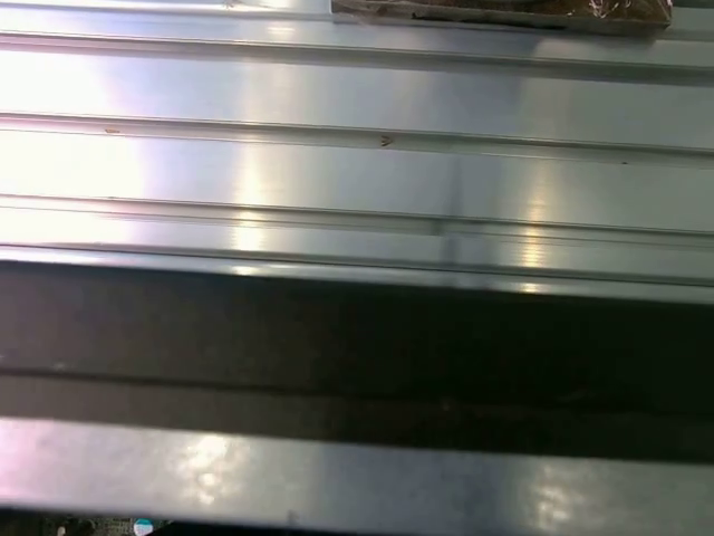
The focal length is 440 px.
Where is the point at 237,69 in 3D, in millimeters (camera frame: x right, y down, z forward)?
(-57, -99, 214)

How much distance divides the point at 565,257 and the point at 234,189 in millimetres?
160

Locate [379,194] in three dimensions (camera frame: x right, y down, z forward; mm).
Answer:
(12, -38, 213)

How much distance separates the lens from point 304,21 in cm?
21.4

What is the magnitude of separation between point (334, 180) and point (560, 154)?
11.0cm

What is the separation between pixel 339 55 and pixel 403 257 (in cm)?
10.3

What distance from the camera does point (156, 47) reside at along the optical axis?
0.214 meters

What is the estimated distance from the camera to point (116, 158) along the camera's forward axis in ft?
0.699

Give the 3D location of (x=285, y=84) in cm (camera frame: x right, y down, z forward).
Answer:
(-3.4, -9.2, 21.4)

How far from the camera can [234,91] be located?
0.701 feet

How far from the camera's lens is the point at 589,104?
21.2 centimetres

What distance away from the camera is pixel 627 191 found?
210mm

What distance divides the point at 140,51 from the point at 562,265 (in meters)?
0.228

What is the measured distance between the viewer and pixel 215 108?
0.213m

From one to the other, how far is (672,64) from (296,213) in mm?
195

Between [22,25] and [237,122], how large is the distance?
0.115m

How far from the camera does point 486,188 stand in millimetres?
212

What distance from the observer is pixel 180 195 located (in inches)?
8.37
